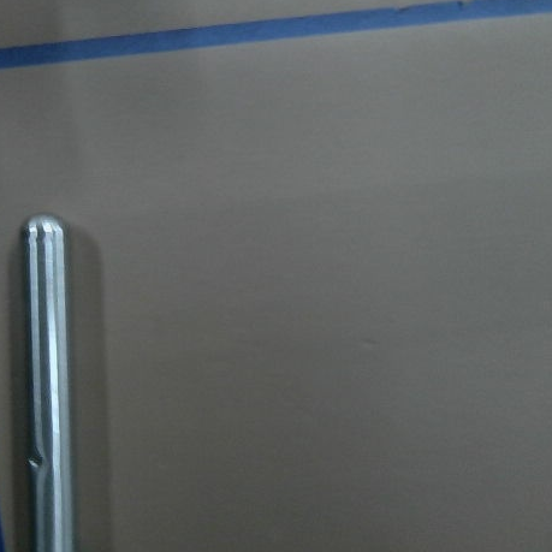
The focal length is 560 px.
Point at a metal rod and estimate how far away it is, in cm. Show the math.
Location: (51, 497)
Endpoints: (32, 384), (69, 383)
Size in the image = sqrt((69 - 32)^2 + (384 - 383)^2) = 37 px
Actual size ≈ 1.6 cm
Distance from the camera = focal length * actual size / size in the image = 560 * 1.6 / 37 = 24.2 cm
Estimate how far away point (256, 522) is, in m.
0.250
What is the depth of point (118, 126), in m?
0.239
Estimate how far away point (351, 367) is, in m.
0.246
